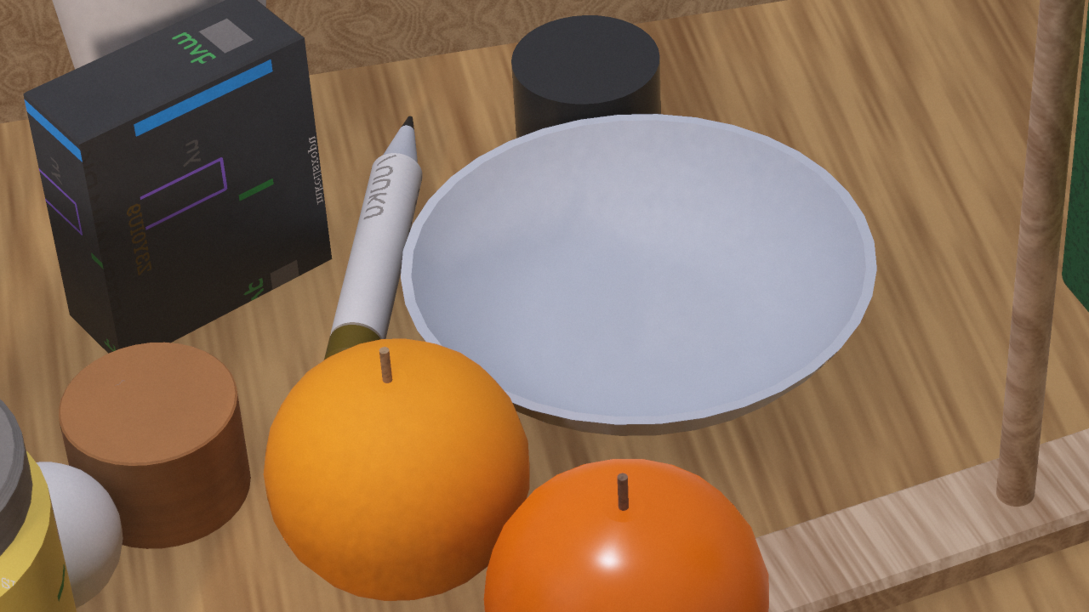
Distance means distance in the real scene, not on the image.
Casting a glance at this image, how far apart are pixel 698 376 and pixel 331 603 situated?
0.127 meters

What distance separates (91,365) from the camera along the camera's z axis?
762 millimetres

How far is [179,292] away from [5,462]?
18.6 centimetres

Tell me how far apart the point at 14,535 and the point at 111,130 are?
16.6cm

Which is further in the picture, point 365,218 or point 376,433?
point 365,218

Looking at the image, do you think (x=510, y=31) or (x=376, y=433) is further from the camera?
(x=510, y=31)

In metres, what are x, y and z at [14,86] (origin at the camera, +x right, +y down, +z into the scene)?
(-0.233, -0.097, 1.234)

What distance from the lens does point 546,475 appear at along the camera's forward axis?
76.9 centimetres

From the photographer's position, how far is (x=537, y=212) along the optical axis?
0.833 metres

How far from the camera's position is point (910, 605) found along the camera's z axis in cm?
72.7

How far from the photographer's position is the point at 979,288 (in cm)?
81.8

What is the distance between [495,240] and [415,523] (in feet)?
0.486

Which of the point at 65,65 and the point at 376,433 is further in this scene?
the point at 65,65

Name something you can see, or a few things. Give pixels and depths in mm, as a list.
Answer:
- box (182, 174): 783 mm
- cylinder (159, 440): 739 mm

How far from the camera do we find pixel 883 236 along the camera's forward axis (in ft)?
2.749

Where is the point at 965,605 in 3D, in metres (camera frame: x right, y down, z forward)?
(0.109, 0.078, 0.726)

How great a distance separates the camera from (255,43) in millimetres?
783

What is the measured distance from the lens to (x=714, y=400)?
0.780 metres
